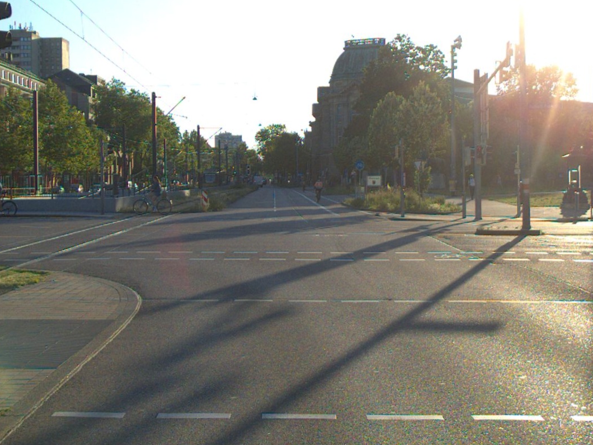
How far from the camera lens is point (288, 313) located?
10782 millimetres

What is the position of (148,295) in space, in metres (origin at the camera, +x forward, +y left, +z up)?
(12.33, 2.01, -0.95)

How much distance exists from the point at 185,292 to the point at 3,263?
21.2ft

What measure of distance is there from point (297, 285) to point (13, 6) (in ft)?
20.6

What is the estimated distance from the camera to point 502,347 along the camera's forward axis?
854 centimetres

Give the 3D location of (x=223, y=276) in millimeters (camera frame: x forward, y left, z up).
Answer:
(14655, 1179, -836)

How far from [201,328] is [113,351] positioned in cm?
145

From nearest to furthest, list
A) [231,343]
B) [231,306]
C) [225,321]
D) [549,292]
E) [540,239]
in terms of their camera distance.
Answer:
[231,343] → [225,321] → [231,306] → [549,292] → [540,239]

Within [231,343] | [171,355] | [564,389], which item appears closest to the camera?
[564,389]

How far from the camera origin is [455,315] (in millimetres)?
10573

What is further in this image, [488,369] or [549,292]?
[549,292]

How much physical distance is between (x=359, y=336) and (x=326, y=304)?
2385 millimetres

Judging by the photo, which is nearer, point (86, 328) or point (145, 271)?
point (86, 328)

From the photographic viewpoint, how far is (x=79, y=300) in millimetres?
11711

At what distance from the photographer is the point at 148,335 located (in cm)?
923

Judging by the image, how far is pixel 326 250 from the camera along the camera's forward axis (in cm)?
2019

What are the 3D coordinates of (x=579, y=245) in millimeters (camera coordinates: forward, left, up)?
(21680, -6810, -528)

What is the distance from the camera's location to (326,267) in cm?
1634

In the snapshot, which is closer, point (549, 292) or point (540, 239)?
point (549, 292)

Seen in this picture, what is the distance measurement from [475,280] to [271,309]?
446 centimetres

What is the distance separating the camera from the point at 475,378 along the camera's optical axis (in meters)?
7.19

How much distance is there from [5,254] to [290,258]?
6.33 meters

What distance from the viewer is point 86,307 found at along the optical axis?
1109 cm
